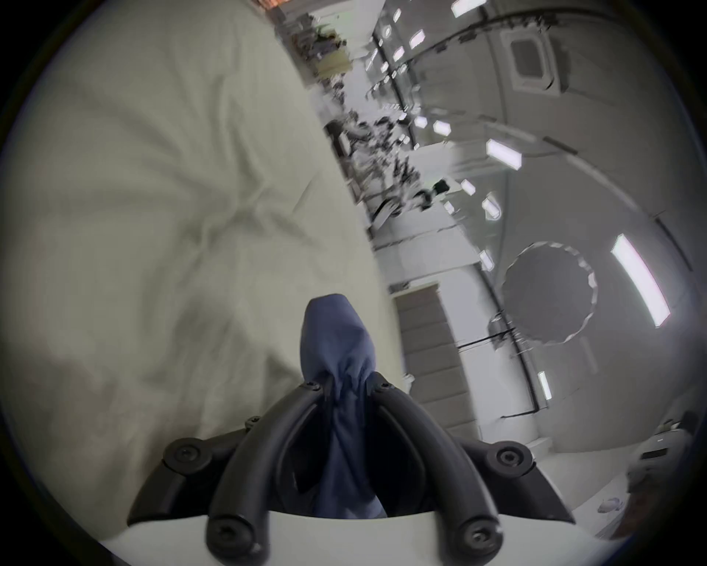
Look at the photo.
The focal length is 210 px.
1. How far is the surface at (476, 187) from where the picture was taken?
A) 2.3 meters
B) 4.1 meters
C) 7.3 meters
C
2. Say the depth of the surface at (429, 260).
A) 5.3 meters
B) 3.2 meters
B
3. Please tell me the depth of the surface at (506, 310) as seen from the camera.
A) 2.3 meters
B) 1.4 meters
B
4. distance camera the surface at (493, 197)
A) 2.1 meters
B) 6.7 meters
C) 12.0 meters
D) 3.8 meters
B
